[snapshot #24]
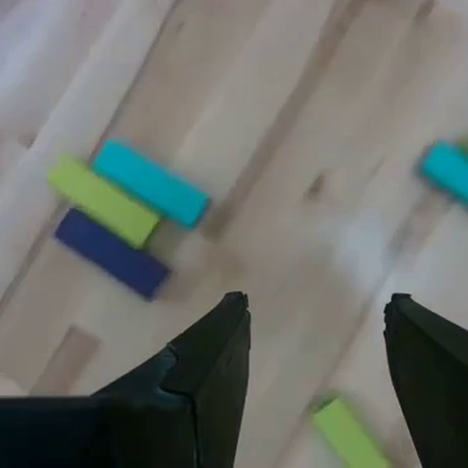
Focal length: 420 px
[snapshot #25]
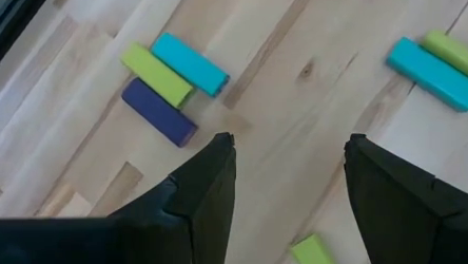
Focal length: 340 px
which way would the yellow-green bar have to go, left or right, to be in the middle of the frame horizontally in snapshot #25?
left

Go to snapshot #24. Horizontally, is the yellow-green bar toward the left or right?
right

